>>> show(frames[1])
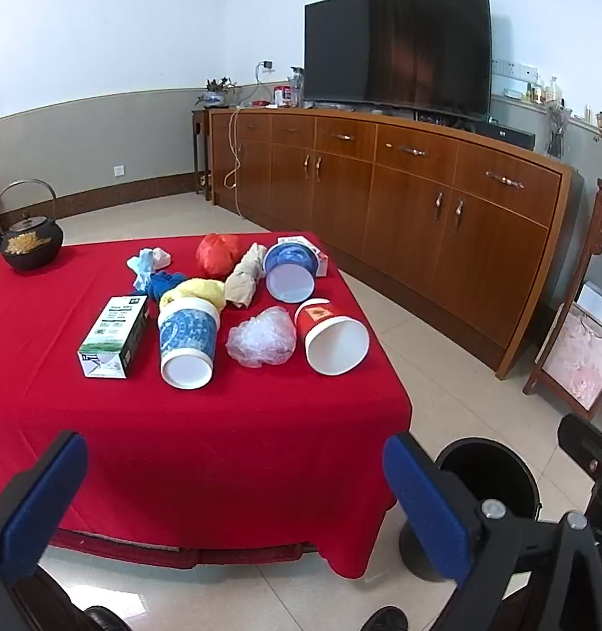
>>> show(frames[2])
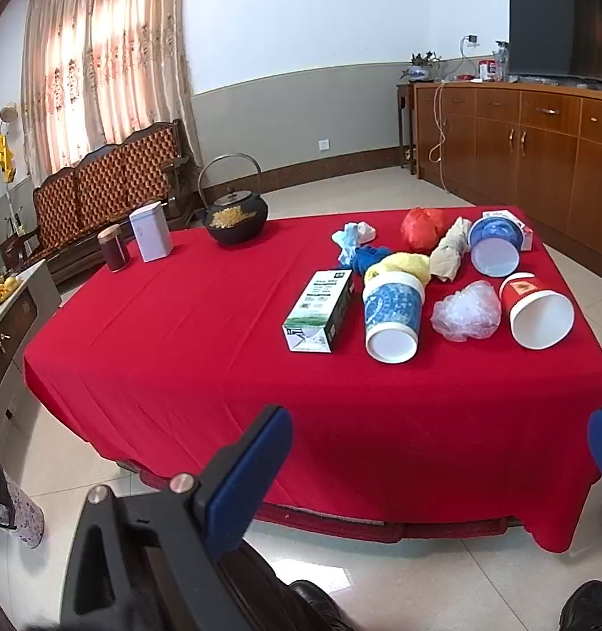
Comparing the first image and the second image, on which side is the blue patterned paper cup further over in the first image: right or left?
Left.
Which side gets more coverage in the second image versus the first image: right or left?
Left.
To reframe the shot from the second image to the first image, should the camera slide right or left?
Right.
